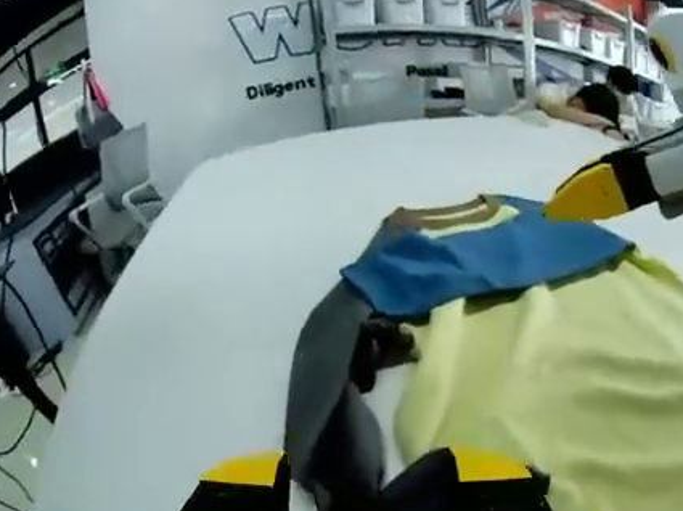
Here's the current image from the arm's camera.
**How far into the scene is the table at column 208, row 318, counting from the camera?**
roughly 29 cm

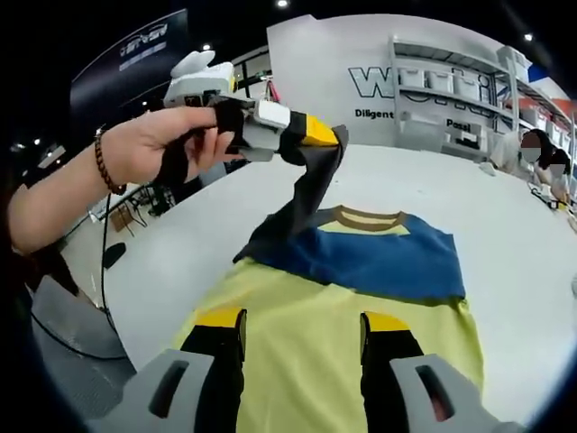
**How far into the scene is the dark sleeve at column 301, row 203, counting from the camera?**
roughly 22 cm

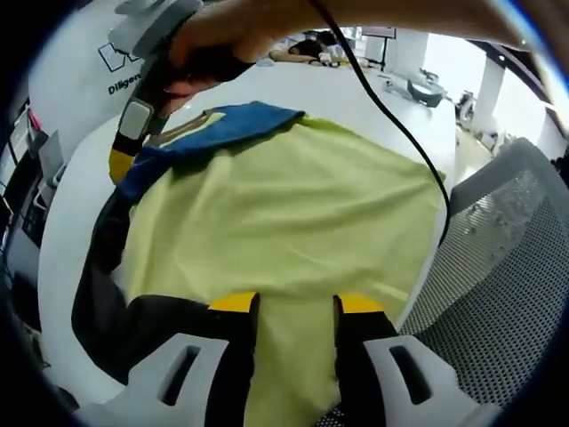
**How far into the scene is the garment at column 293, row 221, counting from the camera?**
roughly 16 cm

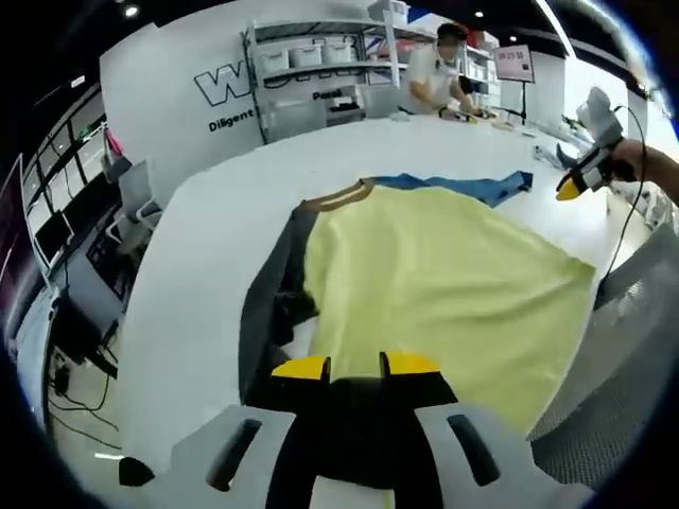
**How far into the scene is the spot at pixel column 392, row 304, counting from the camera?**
roughly 21 cm

